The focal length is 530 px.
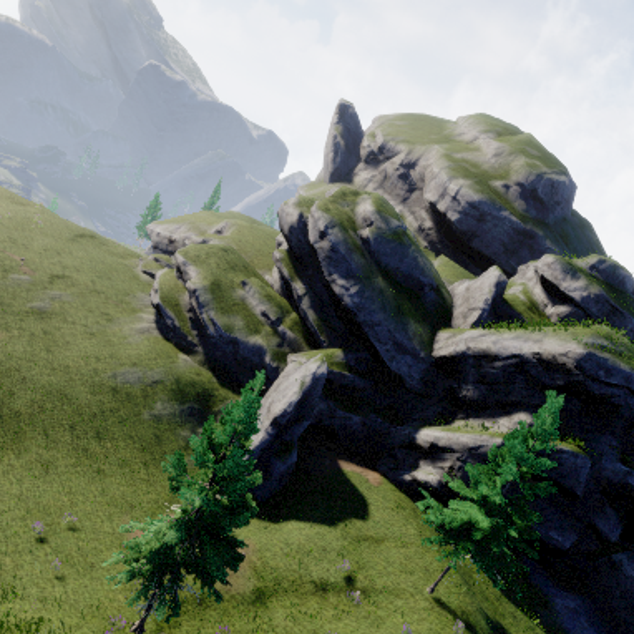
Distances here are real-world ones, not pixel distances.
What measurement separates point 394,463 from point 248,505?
60.0 ft

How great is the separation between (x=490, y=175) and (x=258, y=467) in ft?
147

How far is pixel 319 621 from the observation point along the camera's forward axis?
2248cm

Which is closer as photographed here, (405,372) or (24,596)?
(24,596)

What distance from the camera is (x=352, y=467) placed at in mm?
33225

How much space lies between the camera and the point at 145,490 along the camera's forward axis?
27790 millimetres

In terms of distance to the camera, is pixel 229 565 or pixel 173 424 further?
pixel 173 424

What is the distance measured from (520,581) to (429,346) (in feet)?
46.0

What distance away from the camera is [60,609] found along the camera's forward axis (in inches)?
731

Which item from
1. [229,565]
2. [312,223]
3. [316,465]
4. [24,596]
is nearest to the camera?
[229,565]

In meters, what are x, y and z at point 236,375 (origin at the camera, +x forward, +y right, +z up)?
(37.63, -5.87, -4.26)

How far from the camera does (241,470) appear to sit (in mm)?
16066

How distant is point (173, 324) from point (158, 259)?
591 inches

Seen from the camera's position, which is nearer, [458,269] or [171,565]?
[171,565]

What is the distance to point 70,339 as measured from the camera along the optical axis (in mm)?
34780

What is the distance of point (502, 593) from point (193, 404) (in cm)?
2042

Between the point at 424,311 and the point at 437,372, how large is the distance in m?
4.47

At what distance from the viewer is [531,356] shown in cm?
2890

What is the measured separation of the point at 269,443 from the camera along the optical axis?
2963cm

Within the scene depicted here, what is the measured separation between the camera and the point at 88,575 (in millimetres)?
20912

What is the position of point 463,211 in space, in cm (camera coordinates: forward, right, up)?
(5622, 1475, 1071)

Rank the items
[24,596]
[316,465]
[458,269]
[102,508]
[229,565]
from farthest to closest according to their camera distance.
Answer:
[458,269]
[316,465]
[102,508]
[24,596]
[229,565]

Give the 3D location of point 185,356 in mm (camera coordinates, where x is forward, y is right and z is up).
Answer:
(37409, -9574, -2835)
